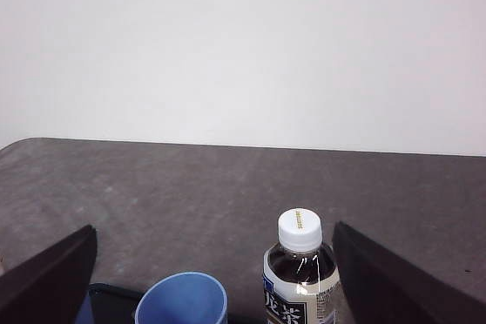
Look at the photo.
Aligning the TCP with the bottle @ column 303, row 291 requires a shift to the right.
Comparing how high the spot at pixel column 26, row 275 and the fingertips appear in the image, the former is lower.
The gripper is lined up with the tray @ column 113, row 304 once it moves 12.9 centimetres to the left and 30.4 centimetres down.
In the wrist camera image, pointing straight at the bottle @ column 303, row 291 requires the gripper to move down.
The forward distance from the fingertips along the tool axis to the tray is 29.2 centimetres.
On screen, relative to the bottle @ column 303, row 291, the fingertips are higher.
